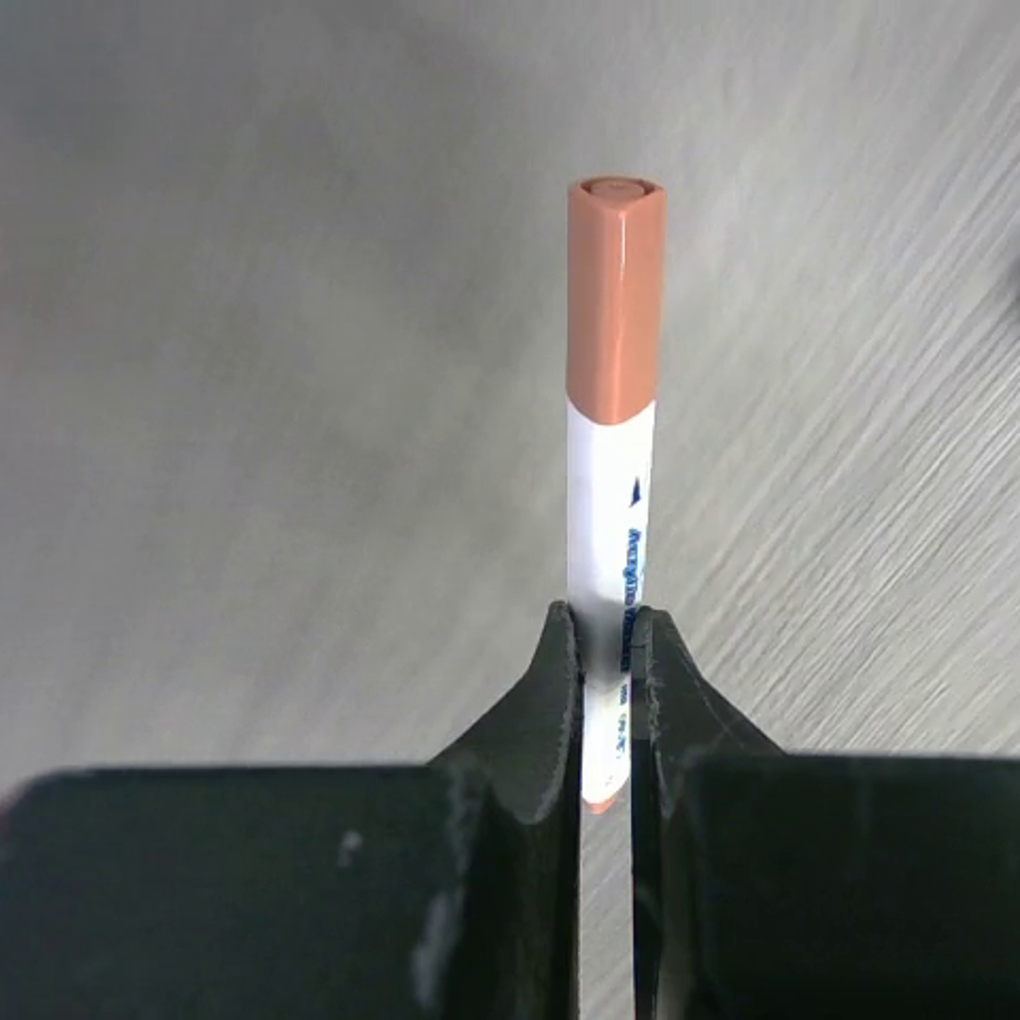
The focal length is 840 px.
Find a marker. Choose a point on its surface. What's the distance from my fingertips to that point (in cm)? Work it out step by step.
Where the fingertips would meet: at (616, 617), depth: about 14.9 cm
Marker: at (617, 213), depth: about 10.3 cm
Forward = object depth - fingertip depth = 10.3 - 14.9 = -4.6 cm
Right of the fingertips: about 0.1 cm
Down from the fingertips: about -5.5 cm
Straight-line distance = sqrt(forward^2 + right^2 + down^2) = sqrt((-4.6)^2 + 0.1^2 + (-5.5)^2) = 7.2 cm
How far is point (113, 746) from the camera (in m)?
0.227
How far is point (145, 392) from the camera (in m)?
0.183
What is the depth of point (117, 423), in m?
0.186
